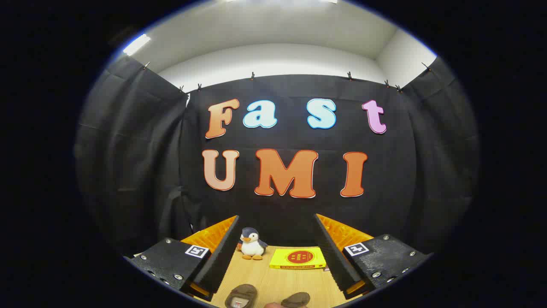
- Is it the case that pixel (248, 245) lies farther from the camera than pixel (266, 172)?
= nope
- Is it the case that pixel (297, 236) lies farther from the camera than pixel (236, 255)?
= yep
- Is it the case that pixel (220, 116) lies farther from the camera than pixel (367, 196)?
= yep
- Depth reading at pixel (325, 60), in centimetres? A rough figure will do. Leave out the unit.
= 84
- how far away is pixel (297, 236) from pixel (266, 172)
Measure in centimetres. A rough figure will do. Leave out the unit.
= 51
